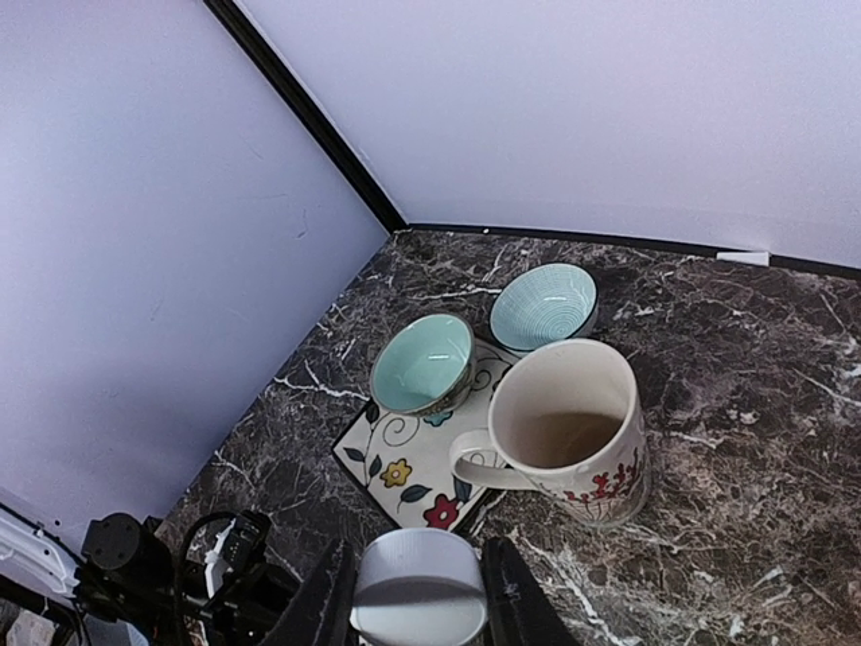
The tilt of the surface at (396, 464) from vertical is 86°.
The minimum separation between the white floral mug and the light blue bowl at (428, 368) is 9.8 cm.
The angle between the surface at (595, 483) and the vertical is 3°.
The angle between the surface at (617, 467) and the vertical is 2°.
